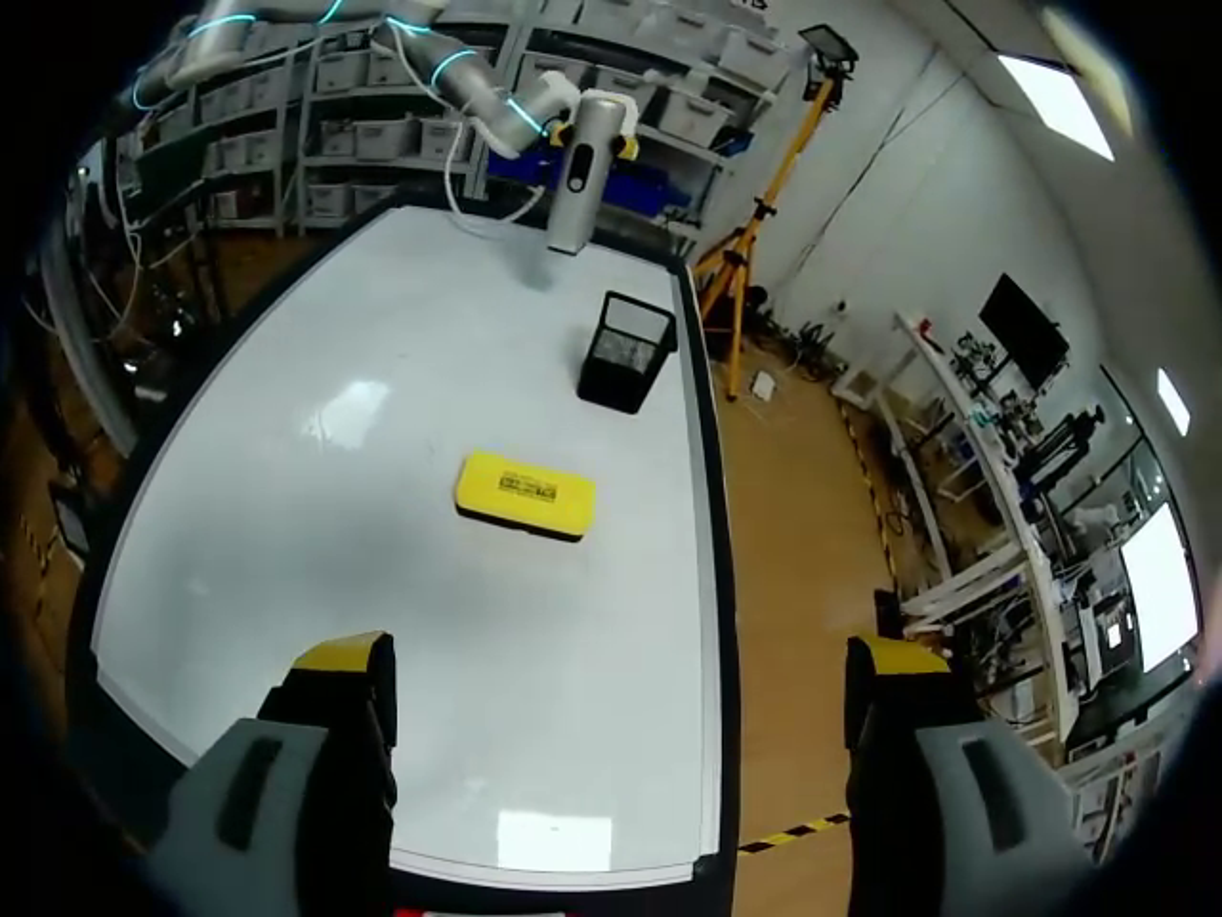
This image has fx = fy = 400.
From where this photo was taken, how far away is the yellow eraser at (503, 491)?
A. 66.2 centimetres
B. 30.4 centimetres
B.
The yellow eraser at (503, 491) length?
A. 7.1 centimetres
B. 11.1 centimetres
B.
